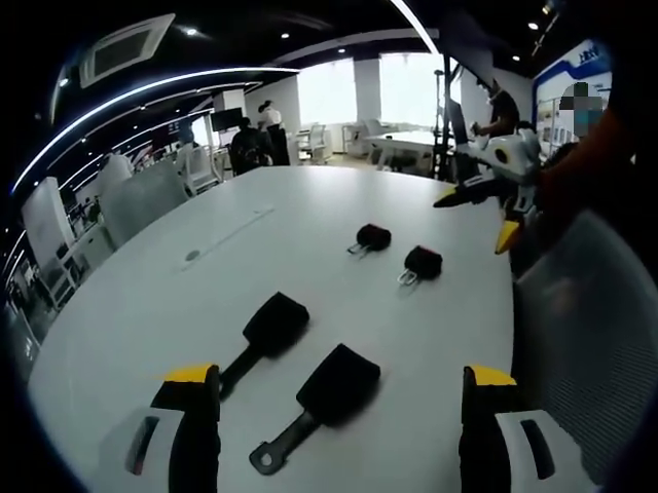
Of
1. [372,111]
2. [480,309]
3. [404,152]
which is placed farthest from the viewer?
[372,111]

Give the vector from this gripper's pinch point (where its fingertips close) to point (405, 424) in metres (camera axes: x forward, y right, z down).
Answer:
(0.039, 0.057, 0.093)

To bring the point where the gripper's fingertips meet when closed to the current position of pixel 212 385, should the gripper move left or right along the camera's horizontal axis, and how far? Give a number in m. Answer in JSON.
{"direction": "left", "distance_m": 0.062}

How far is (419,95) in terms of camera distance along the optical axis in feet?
9.71

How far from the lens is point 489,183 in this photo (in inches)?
10.33

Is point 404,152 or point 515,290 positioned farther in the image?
point 404,152

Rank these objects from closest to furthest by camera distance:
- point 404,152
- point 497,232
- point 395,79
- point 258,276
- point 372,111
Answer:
point 258,276 → point 497,232 → point 404,152 → point 395,79 → point 372,111

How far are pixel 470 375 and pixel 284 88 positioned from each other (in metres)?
5.96

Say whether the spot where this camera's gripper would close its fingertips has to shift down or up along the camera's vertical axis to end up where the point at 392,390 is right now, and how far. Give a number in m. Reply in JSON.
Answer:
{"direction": "down", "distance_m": 0.069}

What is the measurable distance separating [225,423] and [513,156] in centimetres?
47.5

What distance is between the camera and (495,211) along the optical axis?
47.5 centimetres

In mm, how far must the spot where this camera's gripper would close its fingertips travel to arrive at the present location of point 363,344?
123

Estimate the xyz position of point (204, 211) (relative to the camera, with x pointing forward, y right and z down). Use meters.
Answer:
(0.634, -0.470, -0.177)

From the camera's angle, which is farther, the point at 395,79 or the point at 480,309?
the point at 395,79

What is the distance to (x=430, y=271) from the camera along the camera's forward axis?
30.4cm

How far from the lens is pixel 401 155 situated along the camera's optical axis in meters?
2.18

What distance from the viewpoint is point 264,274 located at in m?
0.34

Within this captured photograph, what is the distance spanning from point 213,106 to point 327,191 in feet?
20.42

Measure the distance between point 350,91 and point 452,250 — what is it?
4.71 meters

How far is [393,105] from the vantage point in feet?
10.89

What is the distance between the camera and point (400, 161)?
221.8cm

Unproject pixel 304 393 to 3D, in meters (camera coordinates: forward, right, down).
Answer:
(0.170, -0.032, 0.119)

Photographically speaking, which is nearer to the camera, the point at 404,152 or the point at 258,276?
the point at 258,276

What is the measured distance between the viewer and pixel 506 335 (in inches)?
8.15

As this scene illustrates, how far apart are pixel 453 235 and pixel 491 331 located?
0.22 metres

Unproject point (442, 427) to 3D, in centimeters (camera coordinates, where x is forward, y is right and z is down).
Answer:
(14.4, 9.7, 15.6)

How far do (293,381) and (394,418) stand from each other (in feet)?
0.36
